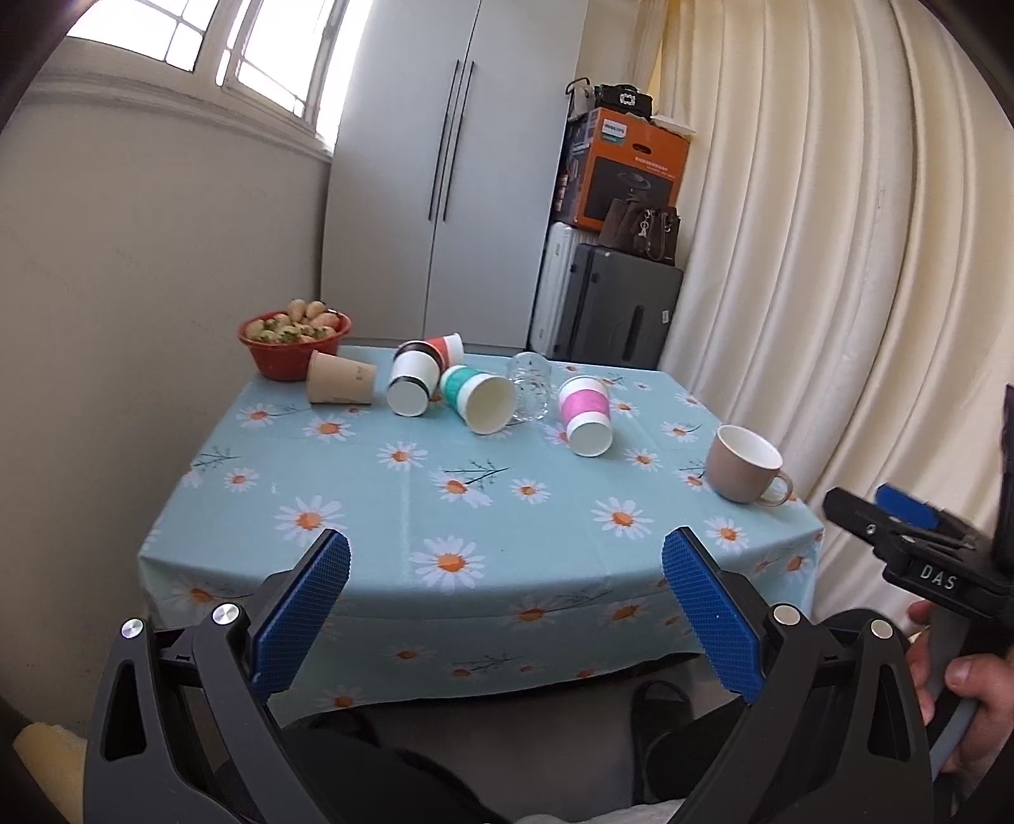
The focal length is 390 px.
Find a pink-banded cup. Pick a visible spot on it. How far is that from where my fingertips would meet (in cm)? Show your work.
Where the fingertips would meet: at (508, 526), depth ≈ 13.1 cm
Pink-banded cup: at (585, 412), depth ≈ 46.4 cm
Ahead = object depth - fingertip depth = 46.4 - 13.1 = 33.3 cm
Right of the fingertips ≈ 9.1 cm
Down from the fingertips ≈ -4.8 cm
Straight-line distance = sqrt(ahead^2 + right^2 + down^2) = sqrt(33.3^2 + 9.1^2 + (-4.8)^2) = 34.9 cm
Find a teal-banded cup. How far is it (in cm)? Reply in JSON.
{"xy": [478, 397], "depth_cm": 46.2}
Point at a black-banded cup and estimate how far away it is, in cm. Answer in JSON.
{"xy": [413, 380], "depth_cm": 46.9}
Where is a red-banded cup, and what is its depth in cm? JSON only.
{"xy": [445, 345], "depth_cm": 56.5}
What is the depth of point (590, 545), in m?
0.347
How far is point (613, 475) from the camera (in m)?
0.455
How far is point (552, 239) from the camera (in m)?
1.645
